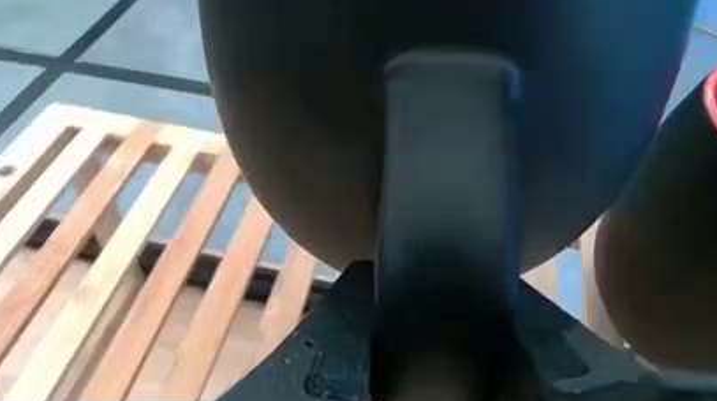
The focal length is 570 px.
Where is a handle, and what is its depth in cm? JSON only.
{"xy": [448, 262], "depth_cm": 7.1}
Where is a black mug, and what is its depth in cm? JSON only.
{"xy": [448, 13], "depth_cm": 7.6}
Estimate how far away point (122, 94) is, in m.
2.005
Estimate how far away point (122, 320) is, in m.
0.256
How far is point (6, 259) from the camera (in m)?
0.263
